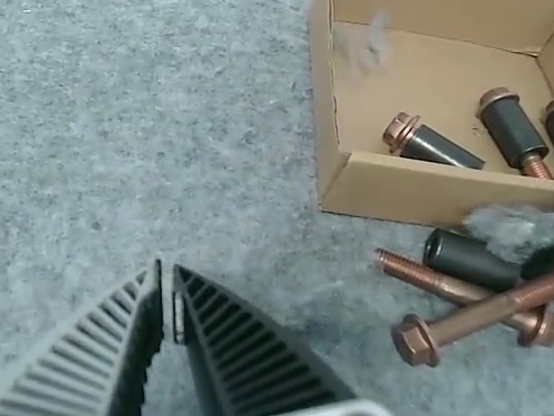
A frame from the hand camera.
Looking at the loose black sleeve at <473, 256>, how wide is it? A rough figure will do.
16 millimetres or so.

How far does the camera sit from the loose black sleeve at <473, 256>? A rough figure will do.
Its depth is about 200 millimetres.

